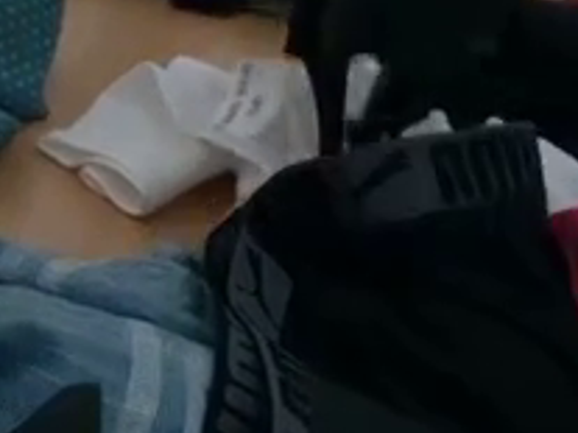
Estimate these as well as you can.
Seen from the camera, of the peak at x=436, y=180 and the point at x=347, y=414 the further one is the peak at x=436, y=180.
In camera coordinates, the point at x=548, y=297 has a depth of 0.341 metres.
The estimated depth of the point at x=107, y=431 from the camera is 0.203 metres.
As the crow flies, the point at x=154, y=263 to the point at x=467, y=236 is 0.112 metres.
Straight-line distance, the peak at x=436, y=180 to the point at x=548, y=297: 0.058 metres.
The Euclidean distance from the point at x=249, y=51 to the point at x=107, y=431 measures 0.434 metres.
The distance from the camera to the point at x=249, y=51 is 0.607 metres.
